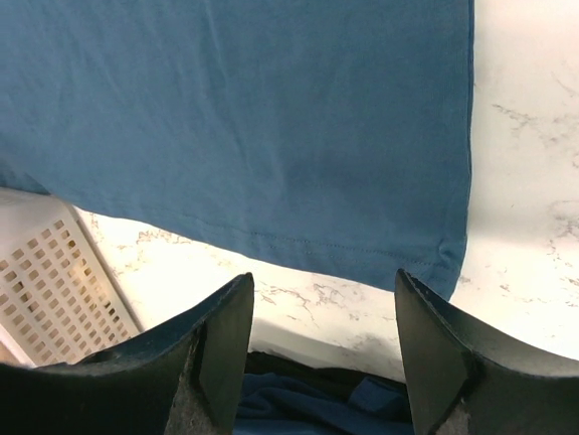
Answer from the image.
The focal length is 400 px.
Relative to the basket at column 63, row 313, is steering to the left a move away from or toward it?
Toward.

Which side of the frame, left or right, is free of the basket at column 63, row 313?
Right.

